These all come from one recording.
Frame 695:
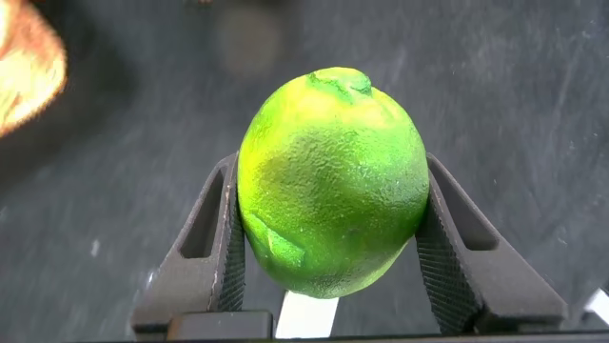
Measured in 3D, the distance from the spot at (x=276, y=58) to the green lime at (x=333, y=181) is 16 centimeters.
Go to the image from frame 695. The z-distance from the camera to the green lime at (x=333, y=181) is 7 centimeters.
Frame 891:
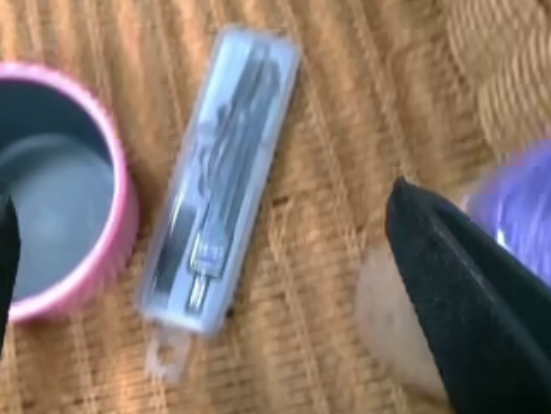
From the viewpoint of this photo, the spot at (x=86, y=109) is 19 centimeters away.
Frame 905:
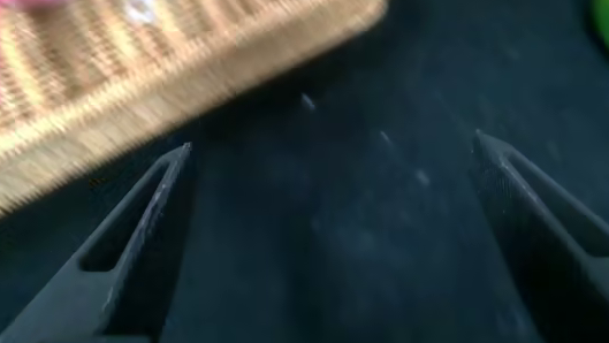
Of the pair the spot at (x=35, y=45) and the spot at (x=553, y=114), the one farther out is the spot at (x=553, y=114).
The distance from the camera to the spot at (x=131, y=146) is 22 centimeters.
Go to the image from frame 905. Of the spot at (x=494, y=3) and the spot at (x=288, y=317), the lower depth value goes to the spot at (x=288, y=317).
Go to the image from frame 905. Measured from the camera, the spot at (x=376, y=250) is 24 centimeters away.
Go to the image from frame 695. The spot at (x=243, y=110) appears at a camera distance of 20 centimeters.
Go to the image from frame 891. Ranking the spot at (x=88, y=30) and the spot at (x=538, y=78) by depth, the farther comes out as the spot at (x=88, y=30).
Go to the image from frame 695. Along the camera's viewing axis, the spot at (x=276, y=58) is 21 centimeters out.
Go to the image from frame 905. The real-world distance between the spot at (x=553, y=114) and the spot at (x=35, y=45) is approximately 34 centimeters.
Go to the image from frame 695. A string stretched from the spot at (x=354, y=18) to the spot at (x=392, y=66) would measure 5 centimeters.
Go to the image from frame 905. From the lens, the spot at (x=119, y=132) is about 20 centimeters away.
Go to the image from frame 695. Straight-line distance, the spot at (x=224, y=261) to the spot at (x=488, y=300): 6 centimeters.
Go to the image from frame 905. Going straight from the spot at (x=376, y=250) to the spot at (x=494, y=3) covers 20 centimeters.
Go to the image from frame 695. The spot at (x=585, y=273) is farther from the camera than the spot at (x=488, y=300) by 29 centimeters.
